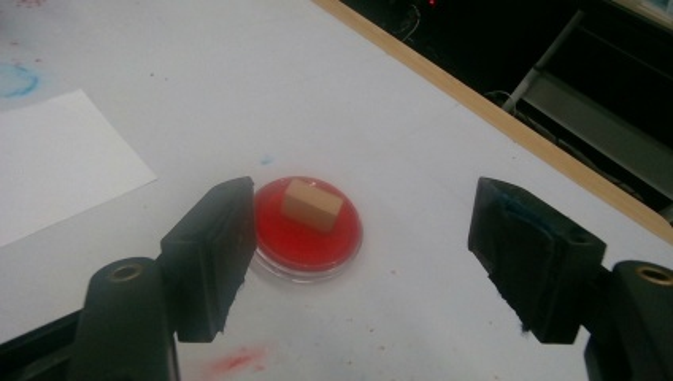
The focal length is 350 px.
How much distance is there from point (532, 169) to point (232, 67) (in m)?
0.34

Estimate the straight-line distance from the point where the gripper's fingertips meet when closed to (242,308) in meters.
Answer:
0.12

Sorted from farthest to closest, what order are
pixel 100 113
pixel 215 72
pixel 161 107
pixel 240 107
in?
pixel 215 72 → pixel 240 107 → pixel 161 107 → pixel 100 113

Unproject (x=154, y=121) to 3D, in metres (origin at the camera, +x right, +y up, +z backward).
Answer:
(-0.144, 0.055, -0.274)

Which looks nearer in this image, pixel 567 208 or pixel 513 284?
pixel 513 284

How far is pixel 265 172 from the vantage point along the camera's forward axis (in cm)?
27.0

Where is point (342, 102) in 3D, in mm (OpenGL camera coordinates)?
(7, 92, -362)

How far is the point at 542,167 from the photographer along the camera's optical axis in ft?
1.27

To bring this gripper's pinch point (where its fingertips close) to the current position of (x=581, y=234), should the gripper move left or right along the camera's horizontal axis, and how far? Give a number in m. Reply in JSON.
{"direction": "right", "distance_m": 0.041}

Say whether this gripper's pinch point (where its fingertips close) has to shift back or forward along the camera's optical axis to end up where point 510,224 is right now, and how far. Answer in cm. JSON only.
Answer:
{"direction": "back", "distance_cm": 3.1}

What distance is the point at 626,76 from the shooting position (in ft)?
4.23

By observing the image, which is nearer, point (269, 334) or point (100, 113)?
point (269, 334)

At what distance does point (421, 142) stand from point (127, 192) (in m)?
0.26

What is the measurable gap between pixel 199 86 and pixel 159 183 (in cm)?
12.1

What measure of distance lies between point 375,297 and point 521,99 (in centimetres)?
161.9

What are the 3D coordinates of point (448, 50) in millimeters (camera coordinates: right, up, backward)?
(573, 714, -1750)

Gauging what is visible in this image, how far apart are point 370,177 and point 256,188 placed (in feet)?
0.32

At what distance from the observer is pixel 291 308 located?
20.5cm

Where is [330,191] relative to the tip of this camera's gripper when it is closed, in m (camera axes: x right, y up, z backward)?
(-0.012, 0.006, -0.144)

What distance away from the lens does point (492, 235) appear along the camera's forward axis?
3.46 inches

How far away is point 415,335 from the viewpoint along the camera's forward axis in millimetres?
215

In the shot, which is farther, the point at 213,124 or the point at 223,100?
the point at 223,100

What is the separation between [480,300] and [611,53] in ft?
4.99

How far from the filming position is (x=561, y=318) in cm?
7.0

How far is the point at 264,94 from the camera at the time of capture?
0.34m

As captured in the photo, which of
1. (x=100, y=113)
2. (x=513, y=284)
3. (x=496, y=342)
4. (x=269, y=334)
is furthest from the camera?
(x=100, y=113)

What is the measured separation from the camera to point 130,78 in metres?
0.30
